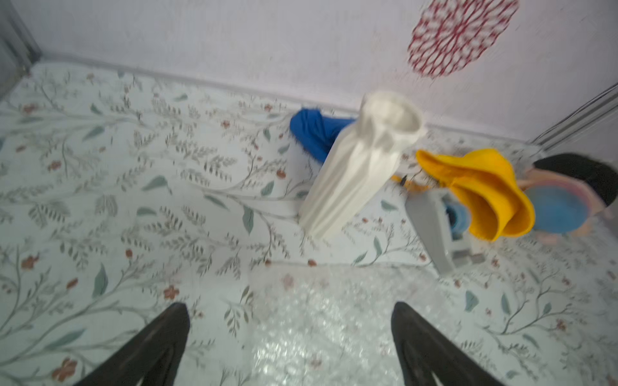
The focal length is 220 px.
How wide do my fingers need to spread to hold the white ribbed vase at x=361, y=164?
54 millimetres.

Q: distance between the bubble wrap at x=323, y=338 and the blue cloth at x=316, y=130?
272 millimetres.

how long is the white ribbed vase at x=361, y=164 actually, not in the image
181 millimetres.

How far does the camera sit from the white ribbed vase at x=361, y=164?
182 millimetres.

